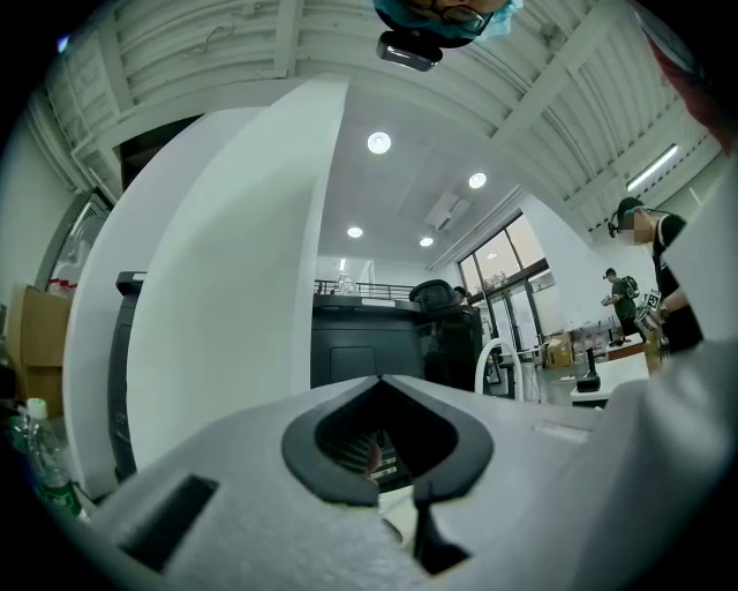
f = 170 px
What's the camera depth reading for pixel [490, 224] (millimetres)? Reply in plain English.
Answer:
In this image, the depth of pixel [490, 224] is roughly 4821 millimetres.
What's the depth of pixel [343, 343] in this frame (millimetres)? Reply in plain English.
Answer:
The distance between the camera and pixel [343, 343] comes out to 584 millimetres.
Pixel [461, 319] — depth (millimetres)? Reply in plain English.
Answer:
Seen from the camera, pixel [461, 319] lies at a depth of 797 millimetres.
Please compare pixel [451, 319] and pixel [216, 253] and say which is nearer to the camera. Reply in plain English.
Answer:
The nearer to the camera, of pixel [451, 319] and pixel [216, 253], is pixel [216, 253].
